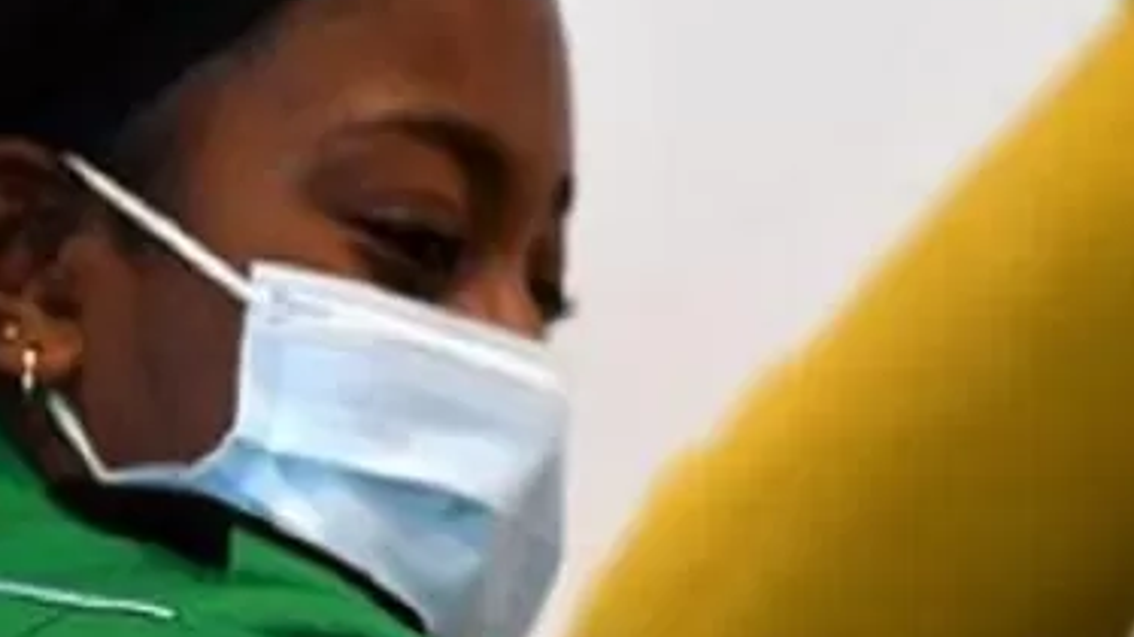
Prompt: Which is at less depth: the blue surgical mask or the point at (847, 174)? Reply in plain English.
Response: The blue surgical mask sits closer.

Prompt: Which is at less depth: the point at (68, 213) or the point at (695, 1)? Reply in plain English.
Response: The point at (68, 213) sits closer.

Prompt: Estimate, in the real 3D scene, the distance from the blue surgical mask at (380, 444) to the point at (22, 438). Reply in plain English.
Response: About 0.09 m.

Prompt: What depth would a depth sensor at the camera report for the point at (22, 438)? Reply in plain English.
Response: Maybe 1.50 m.

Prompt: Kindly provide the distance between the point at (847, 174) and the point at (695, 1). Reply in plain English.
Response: Approximately 0.10 m.

